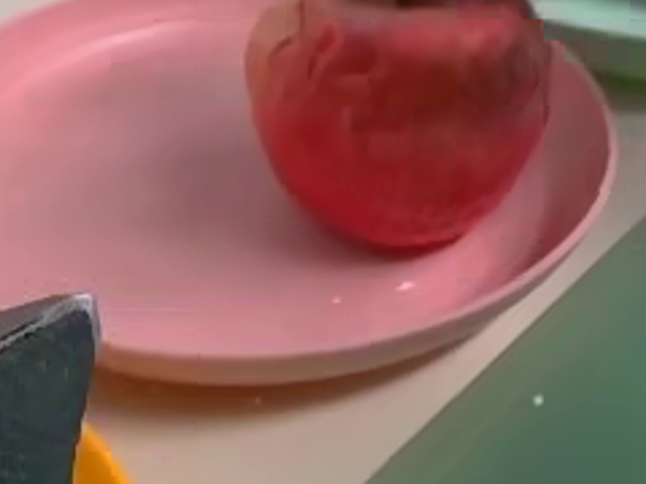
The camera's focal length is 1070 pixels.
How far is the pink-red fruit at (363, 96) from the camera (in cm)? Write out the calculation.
Real size: about 7.2 cm
Edge pixels: (247, 66), (538, 142)
Size in pixels = sqrt((538 - 247)^2 + (142 - 66)^2) = 301 px
Distance from the camera = focal length * real size / size in pixels = 1070 * 7.2 / 301 = 25.6 cm
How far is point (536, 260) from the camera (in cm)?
26.6
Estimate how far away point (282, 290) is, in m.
0.263
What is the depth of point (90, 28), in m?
0.347
